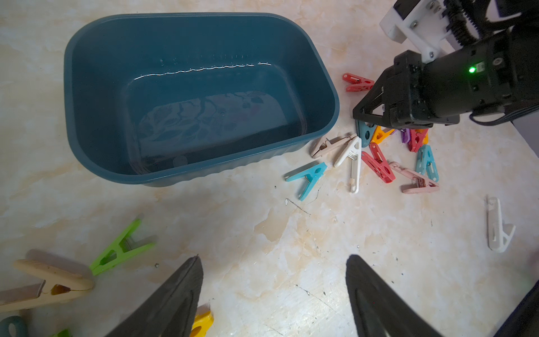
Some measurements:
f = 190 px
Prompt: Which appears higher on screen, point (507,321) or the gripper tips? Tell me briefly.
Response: In the picture, the gripper tips appear higher than point (507,321).

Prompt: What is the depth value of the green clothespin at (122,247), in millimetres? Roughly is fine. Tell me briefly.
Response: Its depth is about 170 mm.

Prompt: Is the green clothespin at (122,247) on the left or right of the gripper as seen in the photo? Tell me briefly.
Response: Easy: left.

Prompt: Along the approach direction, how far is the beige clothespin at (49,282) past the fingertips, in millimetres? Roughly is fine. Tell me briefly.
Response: 30 mm or so.

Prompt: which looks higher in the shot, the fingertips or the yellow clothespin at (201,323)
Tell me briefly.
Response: The fingertips are higher in the shot.

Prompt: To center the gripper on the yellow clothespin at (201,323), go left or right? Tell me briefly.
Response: The yellow clothespin at (201,323)? left.

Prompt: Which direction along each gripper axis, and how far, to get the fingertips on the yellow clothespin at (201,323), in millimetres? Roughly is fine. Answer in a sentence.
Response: Shift 59 mm to the left, 101 mm down and 24 mm forward.

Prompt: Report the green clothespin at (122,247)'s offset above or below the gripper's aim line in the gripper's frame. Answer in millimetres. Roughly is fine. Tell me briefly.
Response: Move 53 mm down.

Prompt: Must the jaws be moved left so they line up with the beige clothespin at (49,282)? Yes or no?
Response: yes

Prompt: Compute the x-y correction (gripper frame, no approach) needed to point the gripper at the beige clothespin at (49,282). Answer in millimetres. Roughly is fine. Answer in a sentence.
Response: It's 174 mm to the left and 58 mm down in the gripper's frame.

